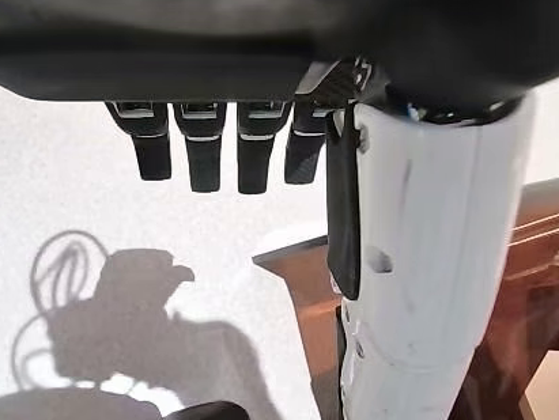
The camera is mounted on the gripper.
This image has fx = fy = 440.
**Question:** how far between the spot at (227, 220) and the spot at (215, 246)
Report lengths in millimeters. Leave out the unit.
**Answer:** 42

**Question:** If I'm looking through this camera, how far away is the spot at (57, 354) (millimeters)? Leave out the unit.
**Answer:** 463

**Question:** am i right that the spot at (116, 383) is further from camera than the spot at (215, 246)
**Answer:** No.

